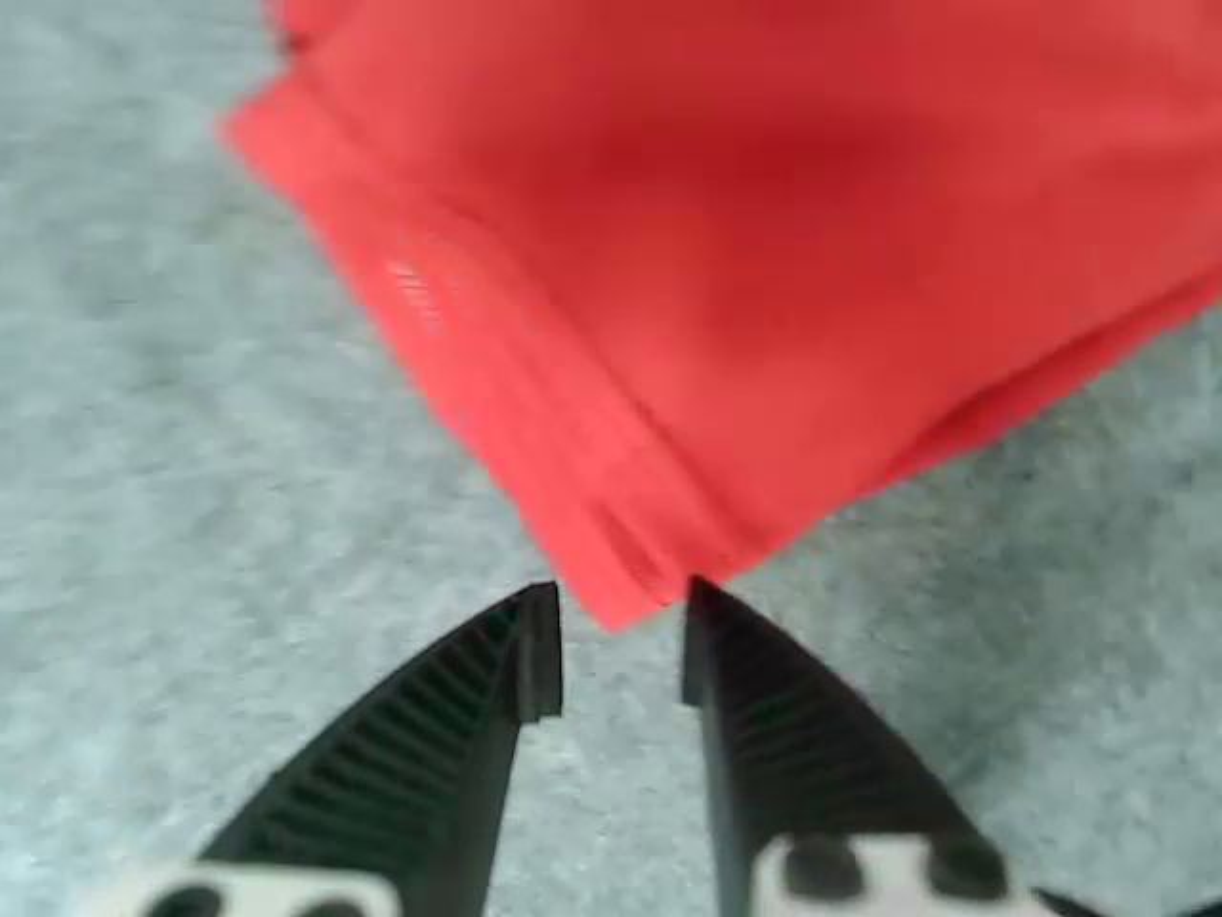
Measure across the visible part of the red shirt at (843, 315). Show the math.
True span ≈ 17.9 cm
Edge pixels: (371, 315), (1194, 315)
Span in the image = 1194 − 371 = 823 px
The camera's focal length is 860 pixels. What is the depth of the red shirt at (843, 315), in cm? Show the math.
Distance = focal length × true span ÷ span in the image = 860 × 17.9 ÷ 823 = 18.7 cm
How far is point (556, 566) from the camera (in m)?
0.211
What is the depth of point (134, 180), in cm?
18.6
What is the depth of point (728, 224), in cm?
18.5
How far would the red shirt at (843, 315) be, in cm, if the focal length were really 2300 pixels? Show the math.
Distance = focal length × true span ÷ span in the image = 2300 × 17.9 ÷ 823 = 50.0 cm
